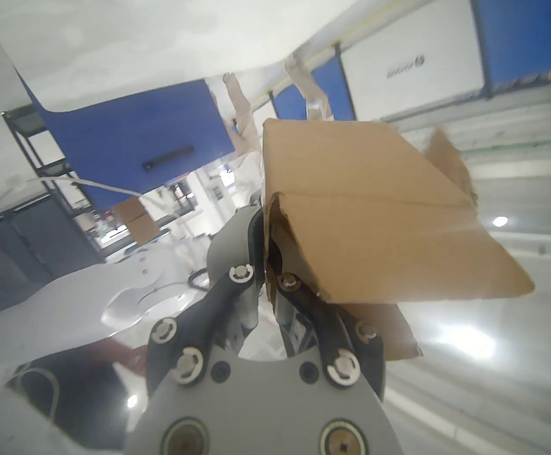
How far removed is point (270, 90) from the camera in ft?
11.761

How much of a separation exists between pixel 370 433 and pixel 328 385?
0.045ft

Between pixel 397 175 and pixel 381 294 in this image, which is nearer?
pixel 381 294

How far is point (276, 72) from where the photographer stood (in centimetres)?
292.4

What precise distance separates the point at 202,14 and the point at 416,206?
1.256 ft

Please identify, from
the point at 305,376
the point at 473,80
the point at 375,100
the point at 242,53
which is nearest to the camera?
the point at 305,376

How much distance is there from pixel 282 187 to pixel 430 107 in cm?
313.4

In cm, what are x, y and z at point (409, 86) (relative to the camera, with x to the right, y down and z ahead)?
(151.8, -158.8, 230.3)

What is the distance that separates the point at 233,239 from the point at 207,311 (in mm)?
46

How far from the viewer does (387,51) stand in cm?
229.6

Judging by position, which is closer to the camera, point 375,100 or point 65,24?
point 65,24

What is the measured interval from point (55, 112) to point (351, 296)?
58.4 cm

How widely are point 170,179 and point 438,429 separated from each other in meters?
5.155

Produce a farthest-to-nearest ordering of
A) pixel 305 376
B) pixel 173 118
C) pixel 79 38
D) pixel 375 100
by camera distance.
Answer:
pixel 375 100 > pixel 173 118 > pixel 79 38 > pixel 305 376

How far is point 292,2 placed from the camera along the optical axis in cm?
33.5

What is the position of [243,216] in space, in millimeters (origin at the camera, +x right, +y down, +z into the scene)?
(-20, -7, 127)

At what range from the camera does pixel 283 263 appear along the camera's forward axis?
109mm

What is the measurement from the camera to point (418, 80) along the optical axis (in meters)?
2.220

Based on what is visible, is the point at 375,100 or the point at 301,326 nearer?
the point at 301,326

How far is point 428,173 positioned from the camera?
11.7 centimetres

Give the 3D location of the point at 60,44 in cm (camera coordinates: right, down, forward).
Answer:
(-24.9, -21.3, 20.0)

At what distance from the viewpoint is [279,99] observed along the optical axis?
141.13 inches

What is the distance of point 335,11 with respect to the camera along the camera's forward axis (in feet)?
1.389
